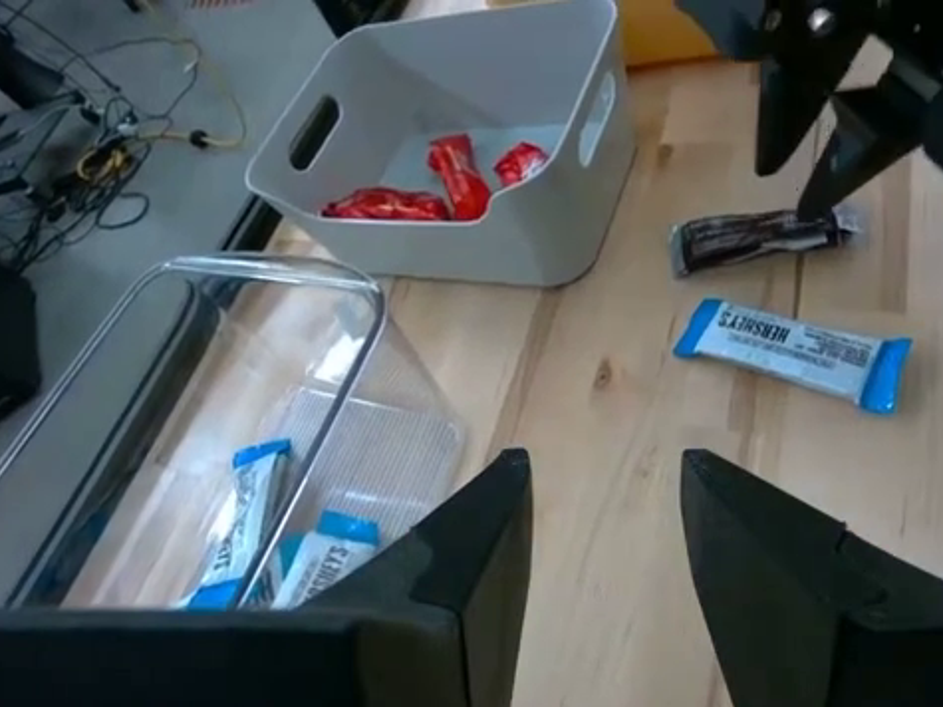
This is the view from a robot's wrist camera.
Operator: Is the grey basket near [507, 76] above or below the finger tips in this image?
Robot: above
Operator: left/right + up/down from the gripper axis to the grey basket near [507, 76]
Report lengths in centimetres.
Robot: left 3.7, then up 8.6
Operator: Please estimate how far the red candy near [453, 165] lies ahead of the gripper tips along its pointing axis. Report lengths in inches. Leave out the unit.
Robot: 11.9
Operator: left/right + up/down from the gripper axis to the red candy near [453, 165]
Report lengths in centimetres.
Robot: left 6.8, then up 3.5
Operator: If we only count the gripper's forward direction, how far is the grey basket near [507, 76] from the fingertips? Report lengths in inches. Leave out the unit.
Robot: 13.0
